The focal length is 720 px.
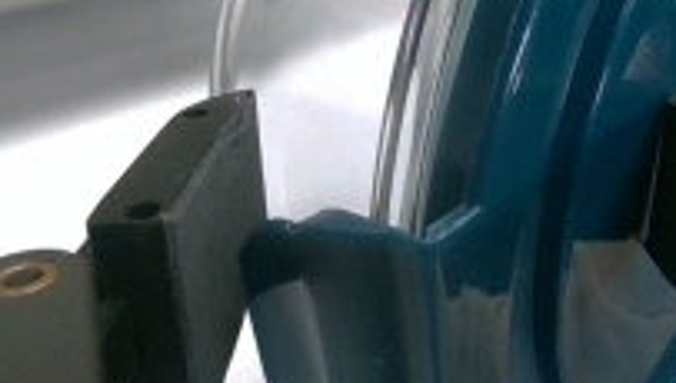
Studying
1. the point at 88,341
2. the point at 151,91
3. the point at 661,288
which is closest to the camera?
the point at 88,341

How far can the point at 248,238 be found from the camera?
0.098 metres

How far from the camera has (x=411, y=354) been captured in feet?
0.269

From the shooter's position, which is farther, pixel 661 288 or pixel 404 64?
pixel 661 288

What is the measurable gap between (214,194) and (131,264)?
0.014 metres

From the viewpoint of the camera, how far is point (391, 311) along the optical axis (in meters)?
0.081

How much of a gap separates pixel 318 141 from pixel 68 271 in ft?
0.148

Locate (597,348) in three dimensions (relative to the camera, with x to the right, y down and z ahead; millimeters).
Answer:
(44, 26, 118)

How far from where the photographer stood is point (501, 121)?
80 millimetres

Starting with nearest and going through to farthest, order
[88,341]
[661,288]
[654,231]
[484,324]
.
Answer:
1. [88,341]
2. [484,324]
3. [654,231]
4. [661,288]

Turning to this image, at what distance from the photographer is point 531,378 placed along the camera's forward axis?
0.101 meters

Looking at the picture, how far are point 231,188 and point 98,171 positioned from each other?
184 mm

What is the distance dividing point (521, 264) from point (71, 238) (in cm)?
19.3

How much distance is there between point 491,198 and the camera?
8.2cm

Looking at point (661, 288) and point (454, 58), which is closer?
point (454, 58)

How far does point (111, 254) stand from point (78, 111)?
0.675 ft

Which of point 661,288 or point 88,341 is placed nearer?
point 88,341

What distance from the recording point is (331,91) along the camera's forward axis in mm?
108

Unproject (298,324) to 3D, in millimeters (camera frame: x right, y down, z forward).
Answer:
(-5, 18, 102)

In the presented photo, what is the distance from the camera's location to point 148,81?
289 millimetres

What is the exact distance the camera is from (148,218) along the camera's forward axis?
77mm

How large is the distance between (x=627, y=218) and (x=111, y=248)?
2.86 inches

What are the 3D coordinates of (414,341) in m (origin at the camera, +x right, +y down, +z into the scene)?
(0.009, 0.017, 0.081)
